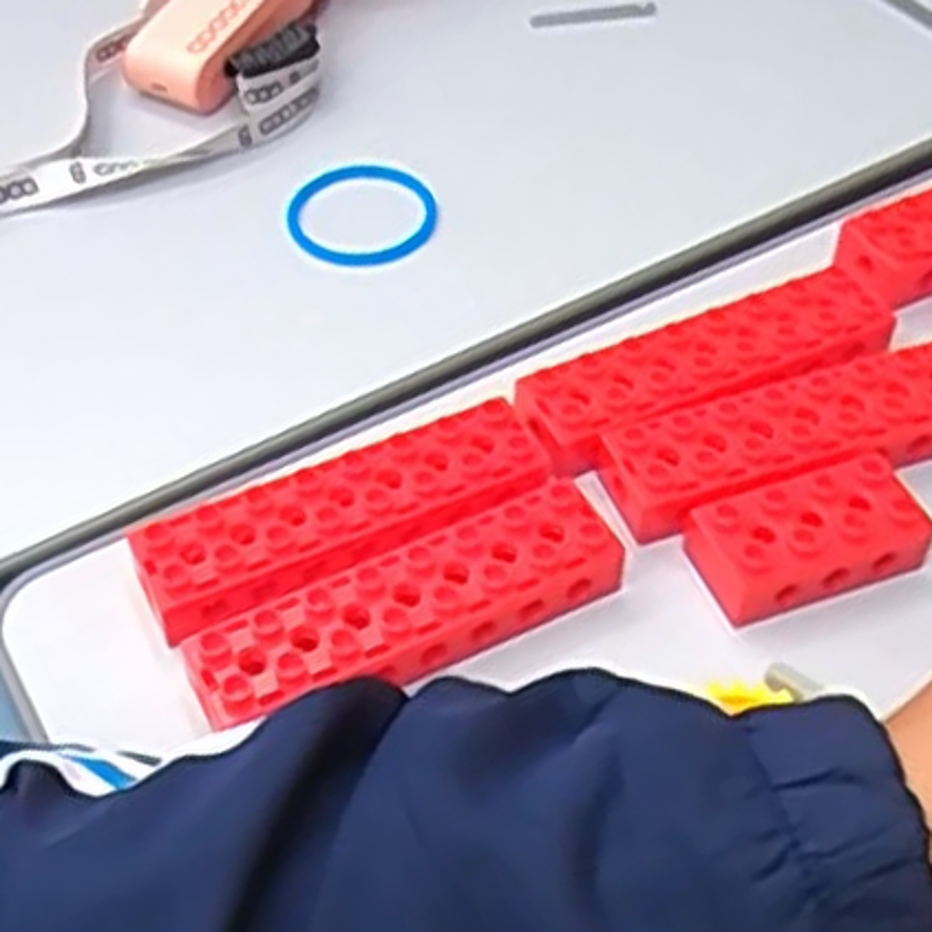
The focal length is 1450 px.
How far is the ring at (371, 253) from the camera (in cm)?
55.1
